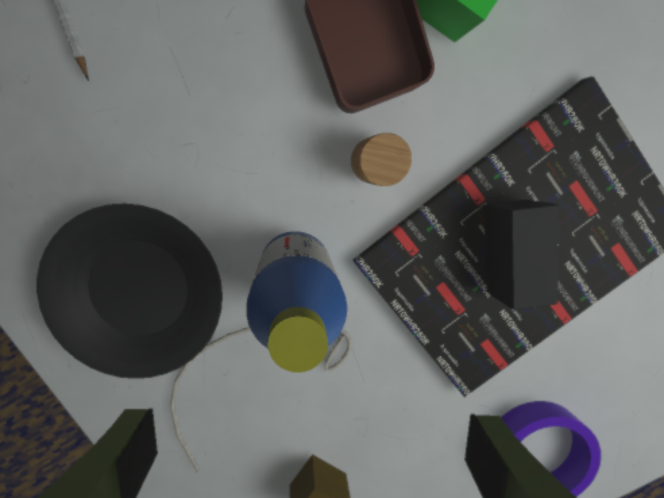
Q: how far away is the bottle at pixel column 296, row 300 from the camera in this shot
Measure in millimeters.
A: 206 mm.
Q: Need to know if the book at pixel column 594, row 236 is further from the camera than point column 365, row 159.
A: Yes.
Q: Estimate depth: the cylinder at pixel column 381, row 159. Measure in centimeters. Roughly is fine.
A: 28 cm.
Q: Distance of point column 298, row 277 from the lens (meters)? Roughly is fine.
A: 0.22 m.
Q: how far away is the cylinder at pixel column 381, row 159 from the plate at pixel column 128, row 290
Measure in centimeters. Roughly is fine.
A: 24 cm.
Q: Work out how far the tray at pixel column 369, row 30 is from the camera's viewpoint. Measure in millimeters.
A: 297 mm.
